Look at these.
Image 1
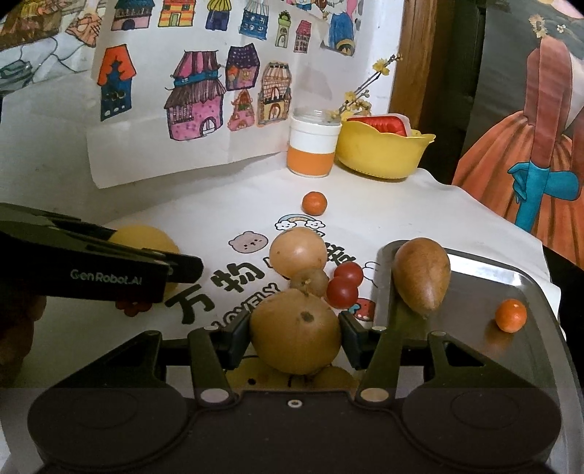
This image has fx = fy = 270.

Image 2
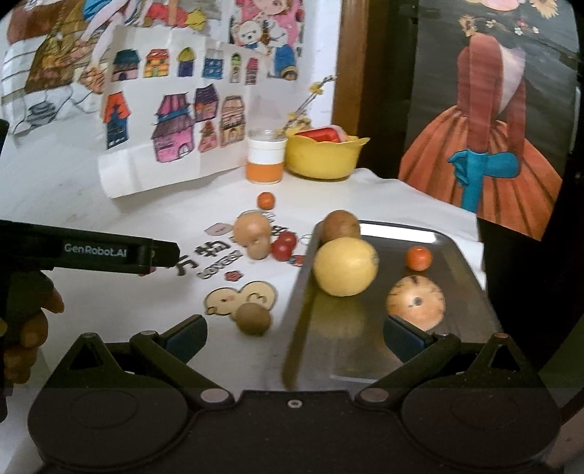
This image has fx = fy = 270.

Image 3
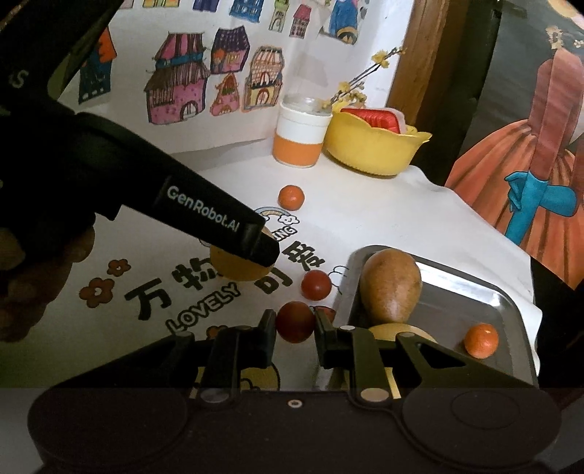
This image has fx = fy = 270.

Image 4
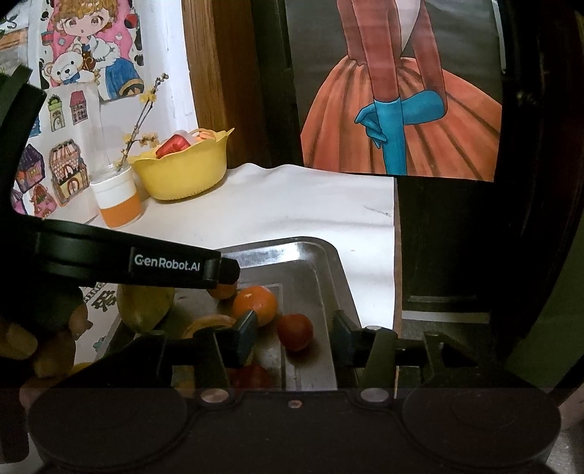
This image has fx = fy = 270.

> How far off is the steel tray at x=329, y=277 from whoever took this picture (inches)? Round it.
about 9 inches
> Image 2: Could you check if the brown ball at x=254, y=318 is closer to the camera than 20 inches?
yes
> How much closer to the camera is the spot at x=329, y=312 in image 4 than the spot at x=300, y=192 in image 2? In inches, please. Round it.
13 inches
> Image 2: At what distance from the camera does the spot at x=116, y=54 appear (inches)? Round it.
about 9 inches
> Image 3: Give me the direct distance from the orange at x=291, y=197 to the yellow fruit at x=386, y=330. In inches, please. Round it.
about 8 inches
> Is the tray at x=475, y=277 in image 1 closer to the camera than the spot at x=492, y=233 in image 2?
yes
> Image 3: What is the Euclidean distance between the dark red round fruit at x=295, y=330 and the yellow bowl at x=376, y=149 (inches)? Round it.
about 15 inches
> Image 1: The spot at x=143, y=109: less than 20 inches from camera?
yes
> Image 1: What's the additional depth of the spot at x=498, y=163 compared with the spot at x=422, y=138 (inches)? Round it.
about 8 inches
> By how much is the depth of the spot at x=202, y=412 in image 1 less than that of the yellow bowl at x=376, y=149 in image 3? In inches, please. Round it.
14 inches
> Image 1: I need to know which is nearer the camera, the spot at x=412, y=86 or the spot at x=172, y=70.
the spot at x=172, y=70
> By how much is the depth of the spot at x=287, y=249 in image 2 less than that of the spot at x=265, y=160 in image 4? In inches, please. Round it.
18 inches
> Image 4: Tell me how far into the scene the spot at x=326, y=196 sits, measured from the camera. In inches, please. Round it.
about 16 inches
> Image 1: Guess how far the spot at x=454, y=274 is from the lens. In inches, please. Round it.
about 10 inches
